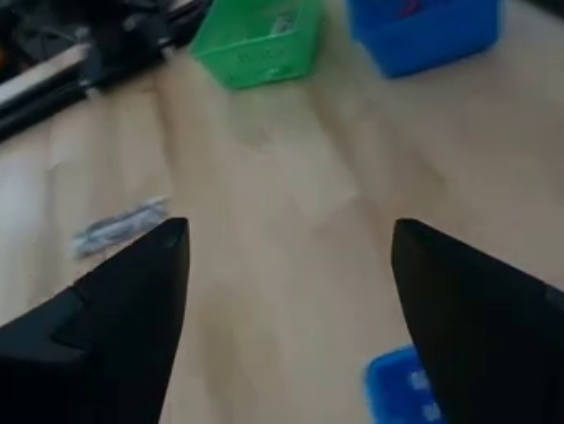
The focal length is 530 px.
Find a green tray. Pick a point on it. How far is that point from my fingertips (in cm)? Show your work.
Where the fingertips would meet: pixel (302, 244), depth ≈ 11.0 cm
Green tray: pixel (241, 51), depth ≈ 48.6 cm
Forward = object depth - fingertip depth = 48.6 - 11.0 = 37.6 cm
Right of the fingertips ≈ -2.1 cm
Down from the fingertips ≈ -11.1 cm
Straight-line distance = sqrt(forward^2 + right^2 + down^2) = sqrt(37.6^2 + (-2.1)^2 + (-11.1)^2) = 39.3 cm
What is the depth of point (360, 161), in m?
0.39
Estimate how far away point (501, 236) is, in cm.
30.0
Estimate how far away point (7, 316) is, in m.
0.42
